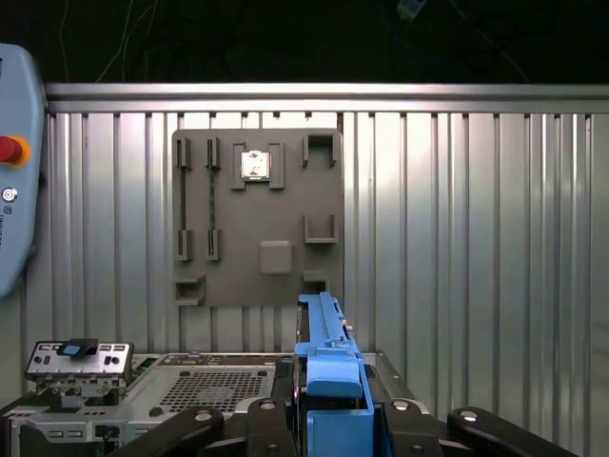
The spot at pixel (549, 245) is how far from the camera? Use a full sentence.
In this image, the depth of the spot at pixel (549, 245) is roughly 18.8 in.
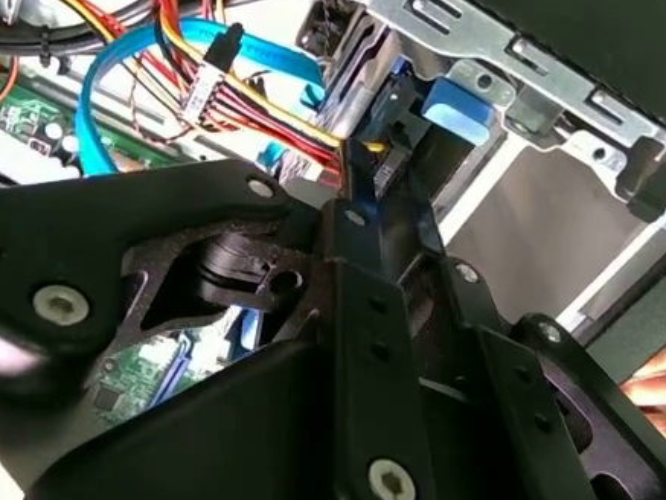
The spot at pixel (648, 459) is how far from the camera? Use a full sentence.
In this image, the depth of the spot at pixel (648, 459) is roughly 3.8 in.
